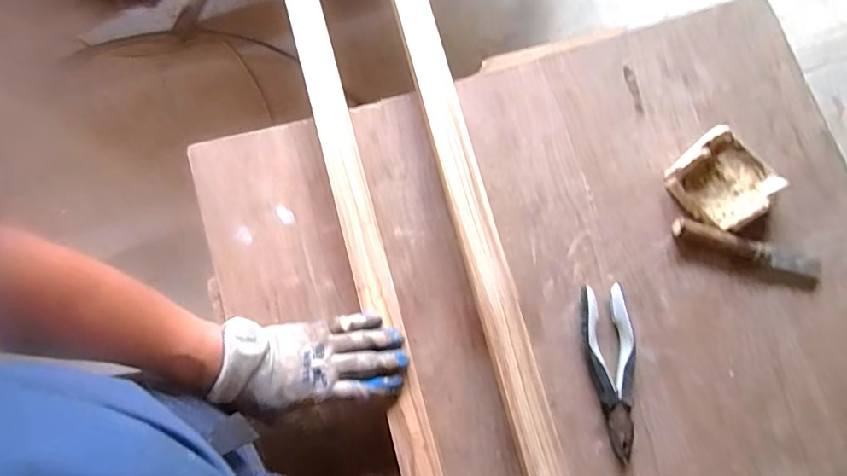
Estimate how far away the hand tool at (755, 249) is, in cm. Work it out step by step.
Edges: (672, 225), (820, 272)
True size across the line of sight ≈ 19.7 cm
Apparent size = √((820 - 672)² + (272 - 225)²) = 155 px
Focal length ≈ 510 px
Distance = focal length × true size / apparent size = 510 × 19.7 / 155 = 64.8 cm
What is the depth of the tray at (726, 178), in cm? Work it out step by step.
Edges: (689, 147), (763, 215)
True size across the line of sight ≈ 12.8 cm
Apparent size = √((763 - 689)² + (215 - 147)²) = 100 px
Distance = focal length × true size / apparent size = 510 × 12.8 / 100 = 65.3 cm
